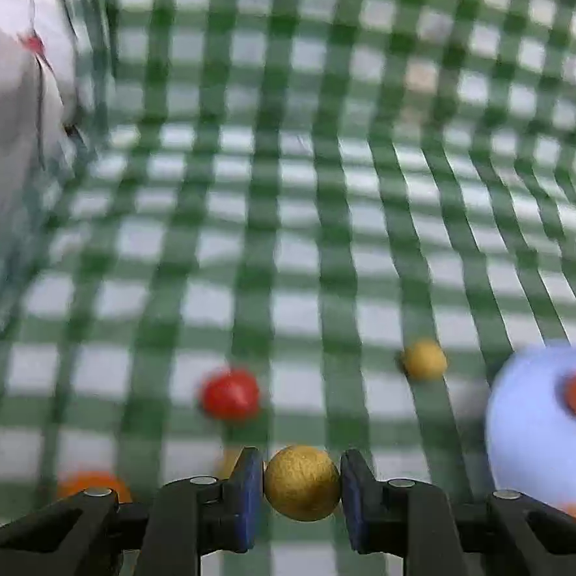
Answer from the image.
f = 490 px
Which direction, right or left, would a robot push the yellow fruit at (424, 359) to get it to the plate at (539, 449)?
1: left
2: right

2

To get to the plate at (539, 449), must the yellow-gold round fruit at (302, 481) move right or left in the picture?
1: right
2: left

1

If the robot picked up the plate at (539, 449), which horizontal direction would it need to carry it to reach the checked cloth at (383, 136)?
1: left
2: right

1

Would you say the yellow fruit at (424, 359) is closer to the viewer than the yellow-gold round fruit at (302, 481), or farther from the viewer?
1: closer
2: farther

2

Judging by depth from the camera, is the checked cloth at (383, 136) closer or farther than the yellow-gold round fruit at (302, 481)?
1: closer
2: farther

2

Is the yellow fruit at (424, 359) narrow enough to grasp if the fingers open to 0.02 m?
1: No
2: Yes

1

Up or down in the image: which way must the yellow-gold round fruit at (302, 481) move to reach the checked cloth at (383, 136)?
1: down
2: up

2

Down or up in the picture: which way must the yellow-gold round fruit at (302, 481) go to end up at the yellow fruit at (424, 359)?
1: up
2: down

1

